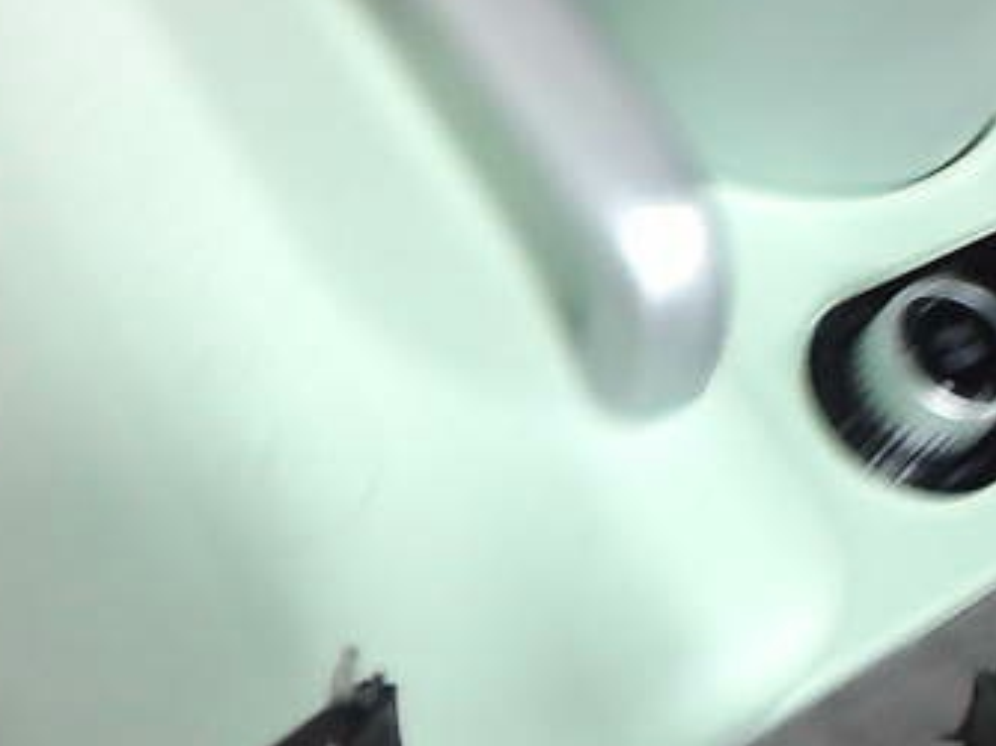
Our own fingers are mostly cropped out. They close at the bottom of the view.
the knob at (943, 361) lateral offset from jaws: Right: 5.1 cm.
the knob at (943, 361) forward distance from tips along the gripper's axis: 15.5 cm.
